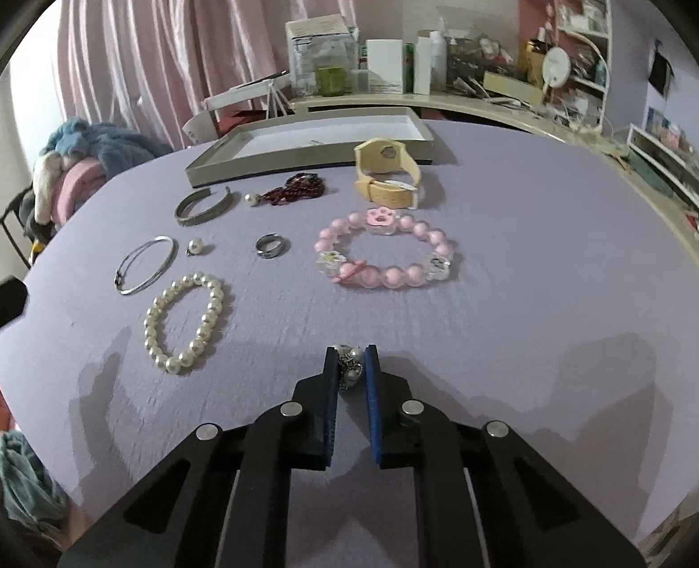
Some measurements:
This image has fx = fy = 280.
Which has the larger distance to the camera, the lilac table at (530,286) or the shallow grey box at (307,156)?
The shallow grey box.
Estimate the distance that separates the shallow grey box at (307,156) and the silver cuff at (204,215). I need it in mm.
My estimate is 123 mm.
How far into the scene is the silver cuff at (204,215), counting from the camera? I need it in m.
0.234 m or so.
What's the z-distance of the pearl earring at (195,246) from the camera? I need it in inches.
I'd say 7.8 in.
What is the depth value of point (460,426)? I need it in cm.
About 7.4 cm from the camera.
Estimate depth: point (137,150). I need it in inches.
Looks like 32.1 in.
